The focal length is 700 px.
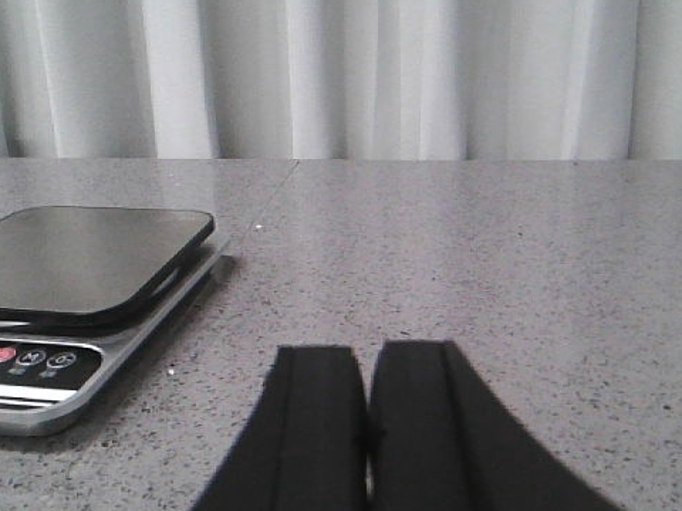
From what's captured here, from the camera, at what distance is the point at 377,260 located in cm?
47.0

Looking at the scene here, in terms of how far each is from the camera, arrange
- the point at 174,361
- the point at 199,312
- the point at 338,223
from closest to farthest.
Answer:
the point at 174,361, the point at 199,312, the point at 338,223

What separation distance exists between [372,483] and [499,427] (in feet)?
0.053

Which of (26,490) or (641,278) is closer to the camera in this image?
(26,490)

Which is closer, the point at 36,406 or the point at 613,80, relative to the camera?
the point at 36,406

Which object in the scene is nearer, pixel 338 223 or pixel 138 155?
pixel 338 223

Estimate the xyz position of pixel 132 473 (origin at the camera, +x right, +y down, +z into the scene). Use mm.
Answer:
(-80, 84, 279)

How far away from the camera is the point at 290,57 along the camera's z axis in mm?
691

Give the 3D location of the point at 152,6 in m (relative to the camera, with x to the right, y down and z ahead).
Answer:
(-0.190, -0.252, 0.697)

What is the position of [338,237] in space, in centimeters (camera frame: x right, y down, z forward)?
(-0.2, -1.3, 51.2)

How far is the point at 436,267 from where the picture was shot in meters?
0.458

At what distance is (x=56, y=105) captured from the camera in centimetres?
73.9

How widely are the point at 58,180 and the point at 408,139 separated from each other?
34.7 cm

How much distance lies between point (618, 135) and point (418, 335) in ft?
1.394

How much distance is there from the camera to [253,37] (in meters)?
0.717

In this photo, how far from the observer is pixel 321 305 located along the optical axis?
1.344 ft

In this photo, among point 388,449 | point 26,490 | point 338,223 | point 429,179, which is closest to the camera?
point 388,449

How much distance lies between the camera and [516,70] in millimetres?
687

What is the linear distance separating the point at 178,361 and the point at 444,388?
0.275 metres

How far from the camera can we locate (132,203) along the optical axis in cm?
60.3

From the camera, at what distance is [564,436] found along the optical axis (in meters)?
0.293

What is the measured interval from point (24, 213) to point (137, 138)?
0.338 metres

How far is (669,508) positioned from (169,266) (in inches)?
10.06
